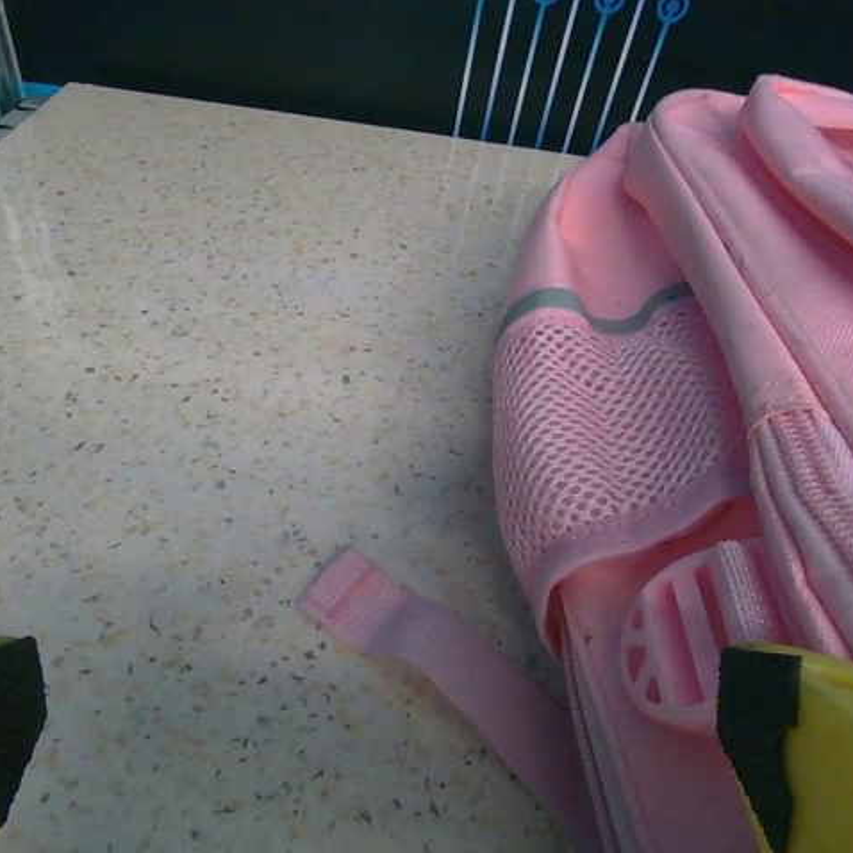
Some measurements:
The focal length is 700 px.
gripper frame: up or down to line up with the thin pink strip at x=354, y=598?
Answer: down
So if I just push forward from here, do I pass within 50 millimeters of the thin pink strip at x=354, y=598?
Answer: no
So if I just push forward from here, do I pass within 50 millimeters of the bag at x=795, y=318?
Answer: no
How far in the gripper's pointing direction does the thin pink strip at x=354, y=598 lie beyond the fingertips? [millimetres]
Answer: 94
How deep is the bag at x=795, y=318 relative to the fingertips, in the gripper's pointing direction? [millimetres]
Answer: 76
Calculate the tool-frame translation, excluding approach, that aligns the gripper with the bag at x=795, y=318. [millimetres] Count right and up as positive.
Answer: (90, 26)
